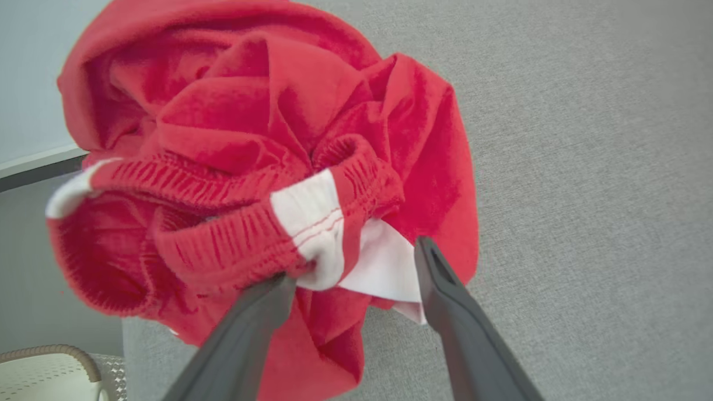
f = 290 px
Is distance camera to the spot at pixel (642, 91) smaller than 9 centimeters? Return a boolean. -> False
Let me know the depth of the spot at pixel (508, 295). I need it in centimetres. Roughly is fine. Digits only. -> 15
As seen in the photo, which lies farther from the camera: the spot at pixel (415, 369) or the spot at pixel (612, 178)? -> spot at pixel (612, 178)
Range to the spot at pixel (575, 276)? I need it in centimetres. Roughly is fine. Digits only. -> 15
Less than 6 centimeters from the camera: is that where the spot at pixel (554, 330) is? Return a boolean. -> False
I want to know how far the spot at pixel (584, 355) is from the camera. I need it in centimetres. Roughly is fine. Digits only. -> 14
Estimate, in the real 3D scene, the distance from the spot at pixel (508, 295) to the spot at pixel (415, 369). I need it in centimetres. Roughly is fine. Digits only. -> 7
